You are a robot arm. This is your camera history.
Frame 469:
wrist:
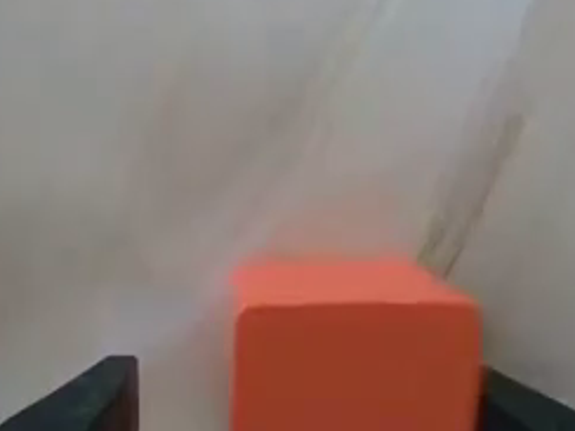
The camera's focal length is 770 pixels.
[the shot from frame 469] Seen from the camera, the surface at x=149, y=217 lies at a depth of 115 millimeters.
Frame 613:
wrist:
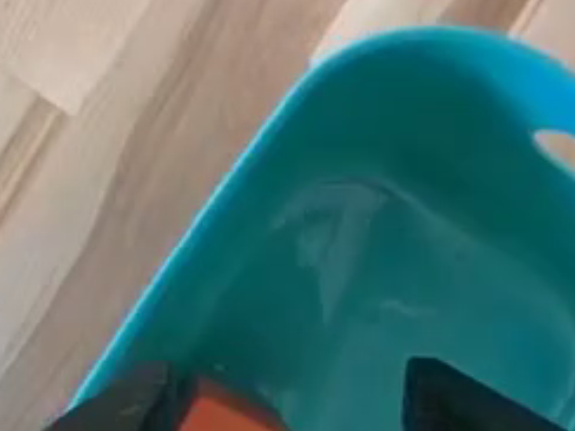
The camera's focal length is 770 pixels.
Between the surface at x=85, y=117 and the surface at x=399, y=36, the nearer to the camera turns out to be the surface at x=399, y=36.
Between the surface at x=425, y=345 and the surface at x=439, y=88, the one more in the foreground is the surface at x=439, y=88.
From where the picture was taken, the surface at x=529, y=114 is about 156 millimeters away.
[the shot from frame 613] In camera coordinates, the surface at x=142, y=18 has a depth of 205 millimeters.
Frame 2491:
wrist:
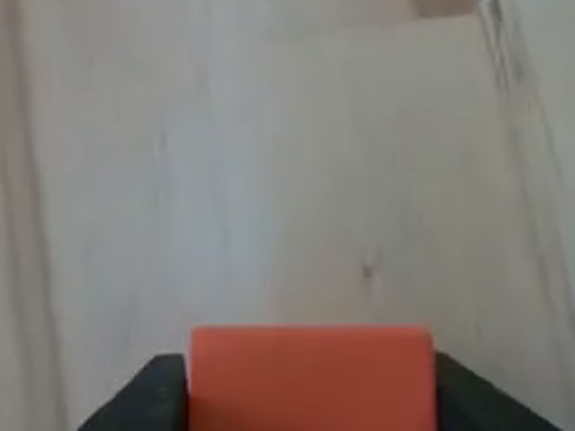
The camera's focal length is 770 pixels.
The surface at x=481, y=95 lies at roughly 137 millimeters from the camera.
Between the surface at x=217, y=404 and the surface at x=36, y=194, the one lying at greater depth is the surface at x=36, y=194.
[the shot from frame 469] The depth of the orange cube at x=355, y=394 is 88 millimeters.
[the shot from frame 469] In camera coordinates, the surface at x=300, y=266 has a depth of 112 millimeters.
